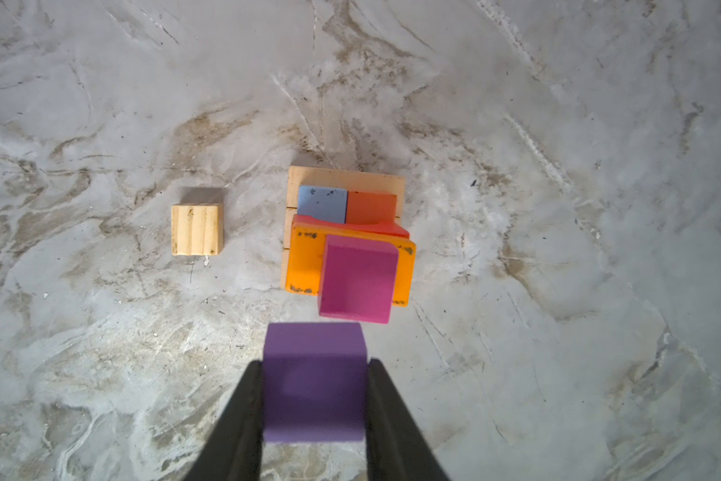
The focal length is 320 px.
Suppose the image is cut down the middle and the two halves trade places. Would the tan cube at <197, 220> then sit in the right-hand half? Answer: yes
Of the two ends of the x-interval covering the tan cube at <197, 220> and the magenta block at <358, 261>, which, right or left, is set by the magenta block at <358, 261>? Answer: right
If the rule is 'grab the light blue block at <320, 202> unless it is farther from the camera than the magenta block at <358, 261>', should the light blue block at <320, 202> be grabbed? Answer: no
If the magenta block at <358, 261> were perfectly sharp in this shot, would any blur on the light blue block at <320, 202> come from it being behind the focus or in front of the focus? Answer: behind the focus
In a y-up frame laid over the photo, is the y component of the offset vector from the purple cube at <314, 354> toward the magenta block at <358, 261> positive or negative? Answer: positive
